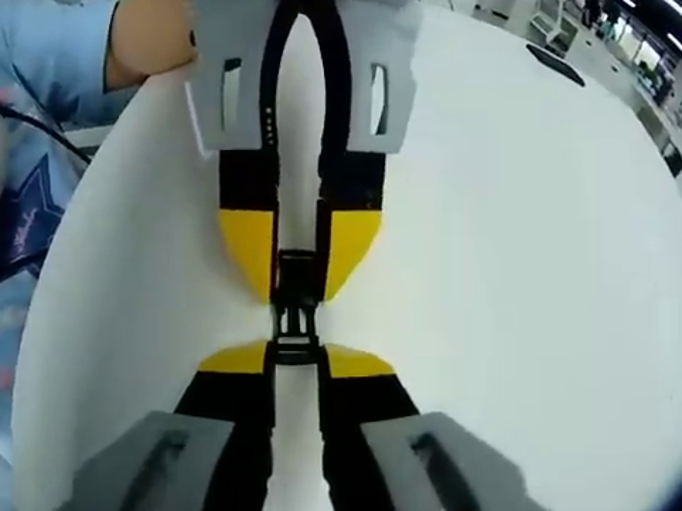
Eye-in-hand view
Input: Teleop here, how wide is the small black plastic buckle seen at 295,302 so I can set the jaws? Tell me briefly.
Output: 0.7 inches wide.
